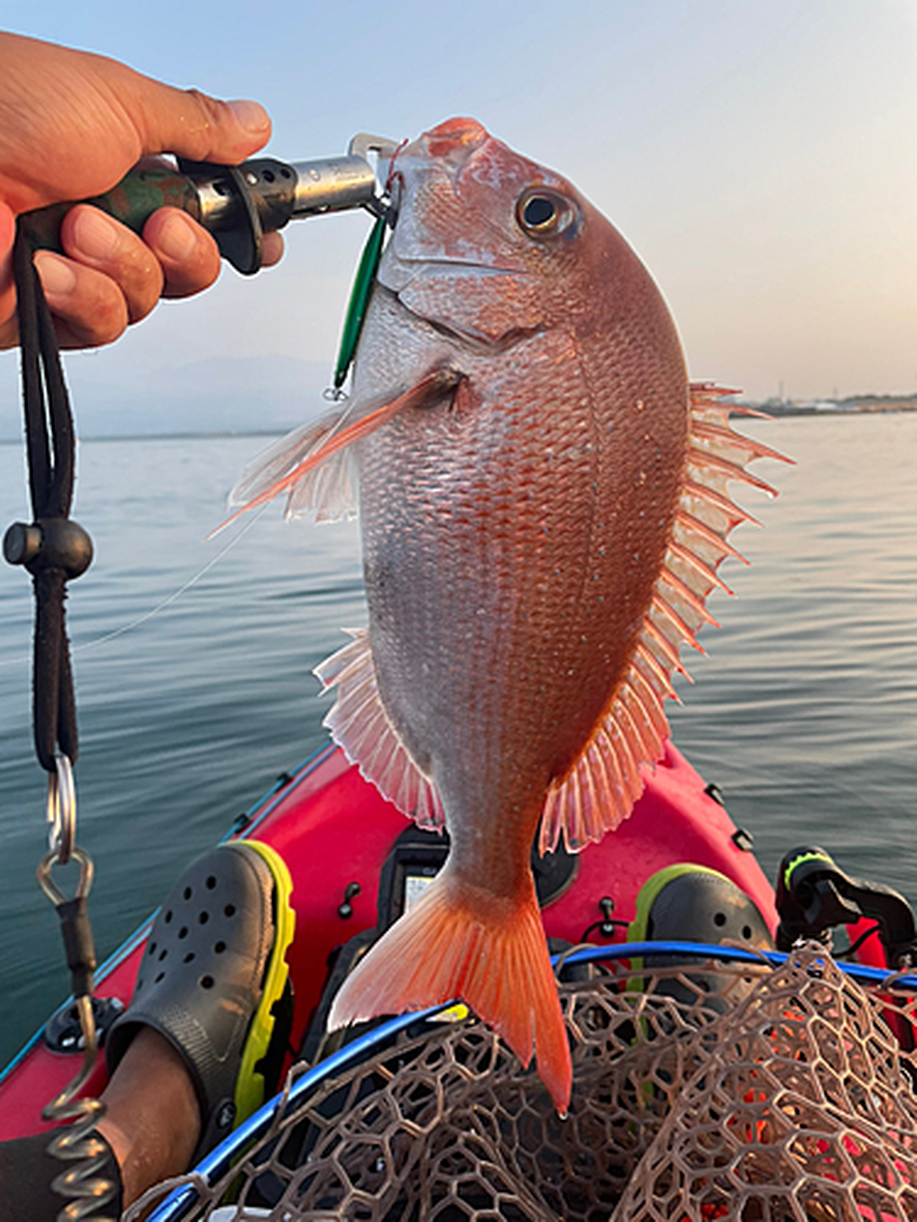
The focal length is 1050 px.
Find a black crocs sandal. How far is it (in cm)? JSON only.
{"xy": [218, 983], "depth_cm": 70.6}
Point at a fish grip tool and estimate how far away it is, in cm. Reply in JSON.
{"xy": [235, 196], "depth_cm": 45.5}
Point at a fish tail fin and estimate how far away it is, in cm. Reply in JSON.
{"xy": [470, 973], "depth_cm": 41.6}
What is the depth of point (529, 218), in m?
0.41
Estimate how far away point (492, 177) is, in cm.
41.9
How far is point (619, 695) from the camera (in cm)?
43.3
